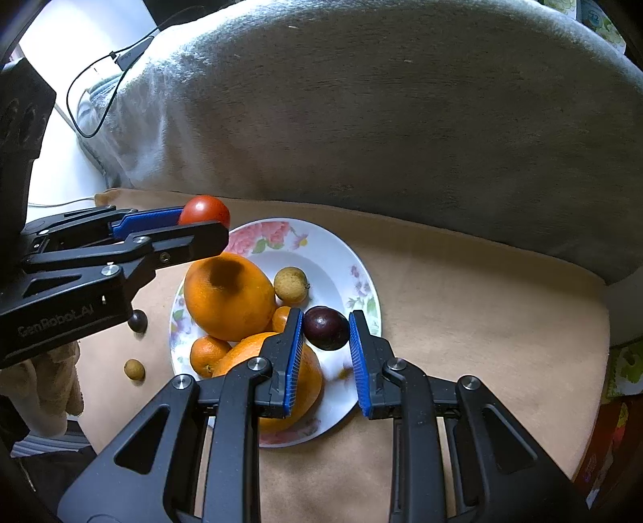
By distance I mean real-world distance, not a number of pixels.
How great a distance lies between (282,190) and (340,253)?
79mm

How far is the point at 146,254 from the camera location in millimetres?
81

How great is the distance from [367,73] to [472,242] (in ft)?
0.482

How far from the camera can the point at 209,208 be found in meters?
0.123

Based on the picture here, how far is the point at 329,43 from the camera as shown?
8.5cm

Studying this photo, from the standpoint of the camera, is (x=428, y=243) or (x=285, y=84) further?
(x=428, y=243)

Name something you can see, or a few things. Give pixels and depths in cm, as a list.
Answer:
- small longan [134,368]: 19.0 cm
- yellowish longan [289,285]: 18.0 cm
- floral white plate [342,257]: 17.8 cm
- small dark fruit [137,320]: 21.7 cm
- tan mat [461,322]: 15.8 cm
- dark purple plum [325,328]: 11.0 cm

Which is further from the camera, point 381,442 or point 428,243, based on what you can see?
point 428,243

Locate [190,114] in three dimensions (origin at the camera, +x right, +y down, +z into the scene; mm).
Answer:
(-98, -102, 140)

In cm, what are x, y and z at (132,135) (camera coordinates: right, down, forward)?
(-21.8, -13.5, 19.3)

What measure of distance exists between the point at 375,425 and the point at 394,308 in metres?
0.090

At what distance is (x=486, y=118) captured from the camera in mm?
89

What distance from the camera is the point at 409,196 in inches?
6.54

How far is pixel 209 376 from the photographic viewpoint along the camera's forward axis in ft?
0.514

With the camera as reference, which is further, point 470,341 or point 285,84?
point 470,341

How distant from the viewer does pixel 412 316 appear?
0.170 meters

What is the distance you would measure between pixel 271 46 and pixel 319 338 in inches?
5.86

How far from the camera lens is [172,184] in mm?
243
